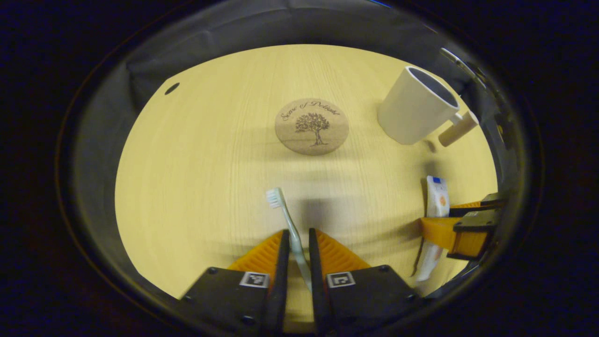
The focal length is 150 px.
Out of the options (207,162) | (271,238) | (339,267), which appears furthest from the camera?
(207,162)

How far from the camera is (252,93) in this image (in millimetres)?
199

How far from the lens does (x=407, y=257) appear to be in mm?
131

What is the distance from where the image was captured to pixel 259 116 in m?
0.19

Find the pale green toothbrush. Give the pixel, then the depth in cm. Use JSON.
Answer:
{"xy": [285, 216], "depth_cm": 15.1}

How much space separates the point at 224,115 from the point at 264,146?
0.321ft

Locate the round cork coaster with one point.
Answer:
(310, 126)

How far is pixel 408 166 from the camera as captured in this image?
0.525 feet

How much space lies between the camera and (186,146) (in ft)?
0.61

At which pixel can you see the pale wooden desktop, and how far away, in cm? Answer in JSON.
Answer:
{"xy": [200, 178], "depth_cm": 16.9}

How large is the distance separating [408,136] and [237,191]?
22.4 cm

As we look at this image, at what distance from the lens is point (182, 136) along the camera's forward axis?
0.19m

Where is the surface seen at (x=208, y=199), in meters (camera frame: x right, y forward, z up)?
(-0.114, 0.161, -0.036)

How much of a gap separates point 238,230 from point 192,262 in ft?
0.38

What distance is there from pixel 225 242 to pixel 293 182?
118mm

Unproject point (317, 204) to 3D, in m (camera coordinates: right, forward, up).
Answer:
(0.019, 0.155, -0.036)

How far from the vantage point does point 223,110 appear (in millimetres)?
195

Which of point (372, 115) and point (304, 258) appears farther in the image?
point (372, 115)

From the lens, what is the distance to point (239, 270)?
6.6 cm

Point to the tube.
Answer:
[438, 197]

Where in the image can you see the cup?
(416, 110)

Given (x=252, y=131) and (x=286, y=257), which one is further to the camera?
(x=252, y=131)
